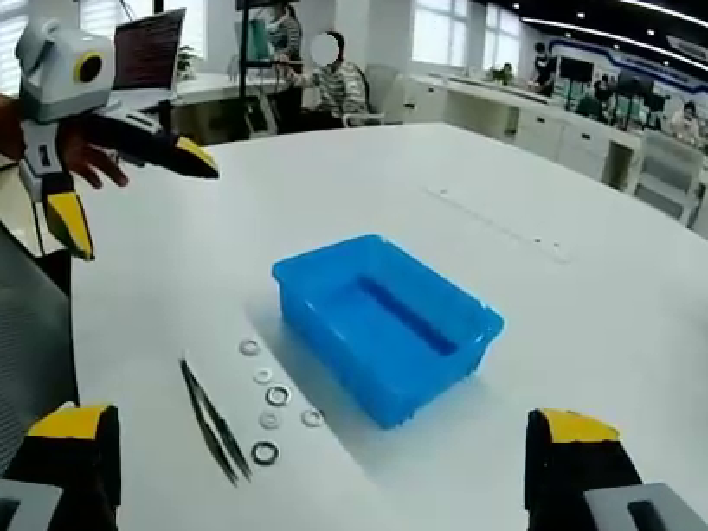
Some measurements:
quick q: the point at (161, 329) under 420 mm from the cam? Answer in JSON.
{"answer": true}
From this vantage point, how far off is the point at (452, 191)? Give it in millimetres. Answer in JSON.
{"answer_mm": 652}
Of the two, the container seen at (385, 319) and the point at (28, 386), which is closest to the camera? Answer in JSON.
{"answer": "point at (28, 386)"}
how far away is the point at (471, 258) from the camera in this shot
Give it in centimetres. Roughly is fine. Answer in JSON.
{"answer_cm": 46}
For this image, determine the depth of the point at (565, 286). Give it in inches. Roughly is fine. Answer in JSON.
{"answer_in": 16}
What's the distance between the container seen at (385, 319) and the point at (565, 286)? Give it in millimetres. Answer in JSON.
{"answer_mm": 255}
